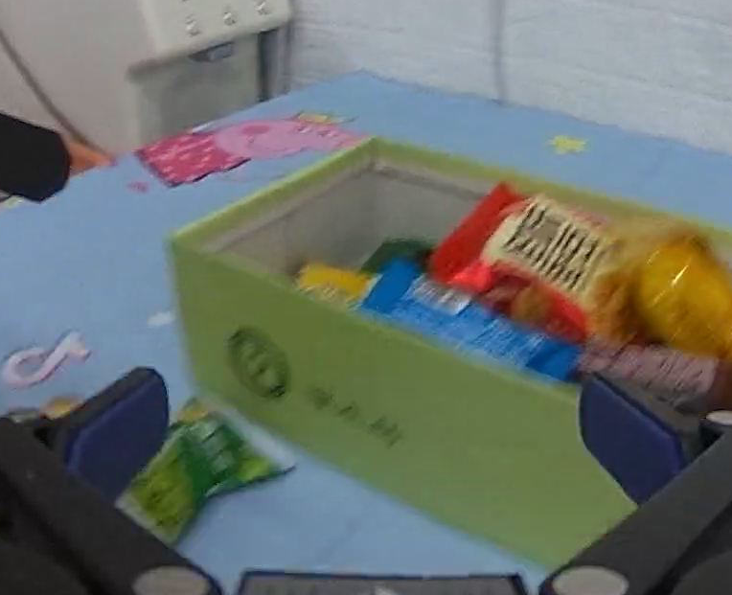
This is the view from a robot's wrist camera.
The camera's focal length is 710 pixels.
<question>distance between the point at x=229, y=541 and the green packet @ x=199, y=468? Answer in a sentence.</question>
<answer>The actual distance between the point at x=229, y=541 and the green packet @ x=199, y=468 is close to 3.4cm.</answer>
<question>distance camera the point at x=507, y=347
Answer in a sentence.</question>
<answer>Relative to the camera, the point at x=507, y=347 sits at a depth of 28.7cm.</answer>
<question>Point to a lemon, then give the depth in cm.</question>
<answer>I can't find the lemon in this picture.</answer>
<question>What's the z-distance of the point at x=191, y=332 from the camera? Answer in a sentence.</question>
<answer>The photo places the point at x=191, y=332 at a depth of 33.5cm.</answer>
